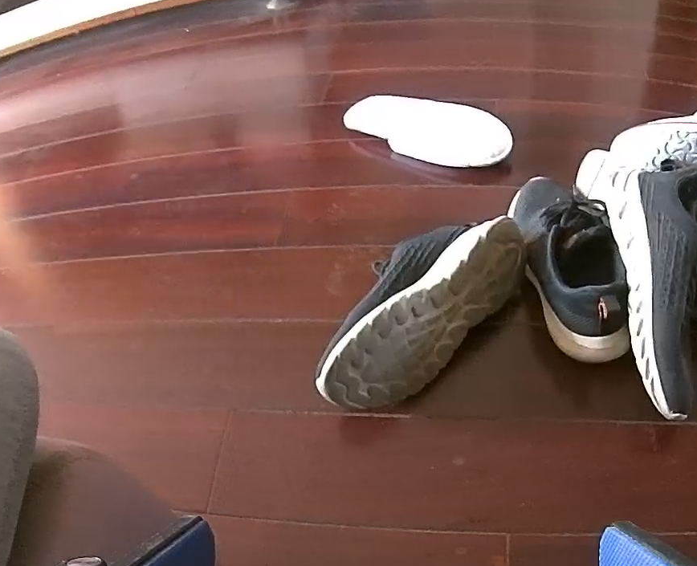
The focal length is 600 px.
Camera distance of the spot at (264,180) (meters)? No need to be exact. 0.86 metres
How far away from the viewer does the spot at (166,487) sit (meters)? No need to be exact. 0.57 metres
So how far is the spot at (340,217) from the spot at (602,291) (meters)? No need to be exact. 0.37 metres
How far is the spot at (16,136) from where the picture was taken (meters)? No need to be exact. 1.17 metres
